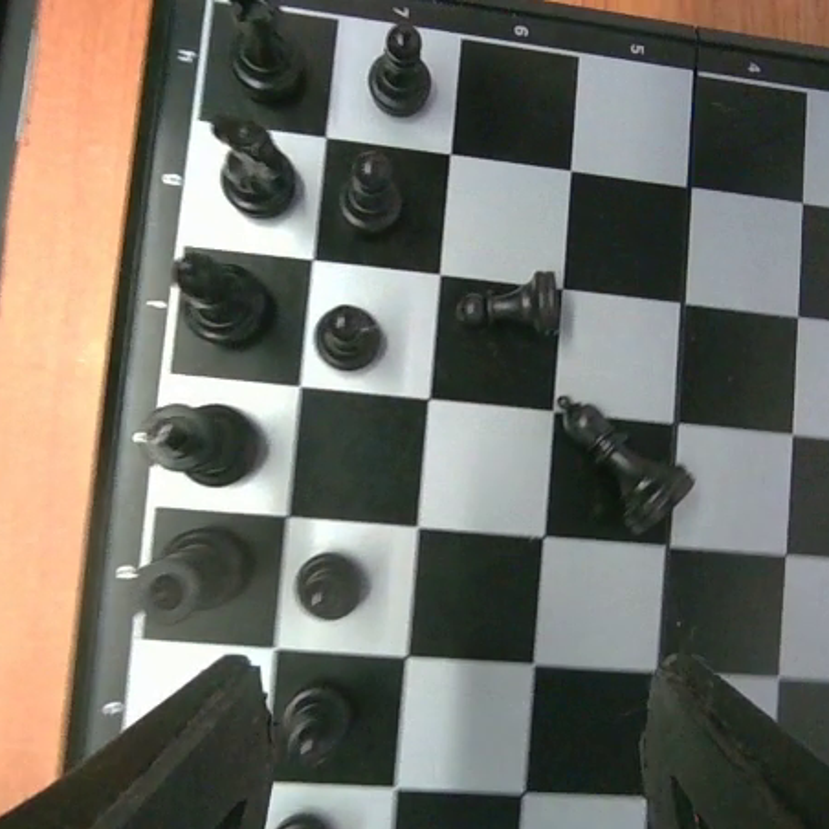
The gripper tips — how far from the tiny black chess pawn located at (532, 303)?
10.1 cm
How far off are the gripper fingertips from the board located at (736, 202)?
15.5 cm
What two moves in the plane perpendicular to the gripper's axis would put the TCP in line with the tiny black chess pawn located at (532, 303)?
right: 1.7 cm, up: 2.7 cm
